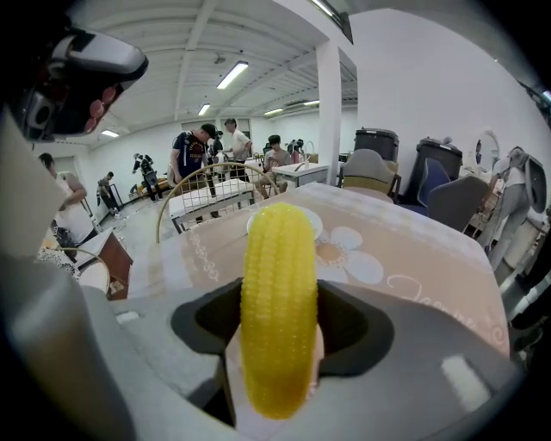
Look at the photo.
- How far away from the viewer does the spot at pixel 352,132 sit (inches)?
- Roughly 146.9 inches from the viewpoint.
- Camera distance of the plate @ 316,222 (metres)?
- 0.257 metres or so.
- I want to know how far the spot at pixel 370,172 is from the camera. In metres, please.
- I'd estimate 1.050 metres.
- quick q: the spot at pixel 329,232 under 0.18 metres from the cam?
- no
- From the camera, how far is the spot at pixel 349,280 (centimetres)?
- Close to 15.1 centimetres.
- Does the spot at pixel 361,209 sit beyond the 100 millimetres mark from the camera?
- yes
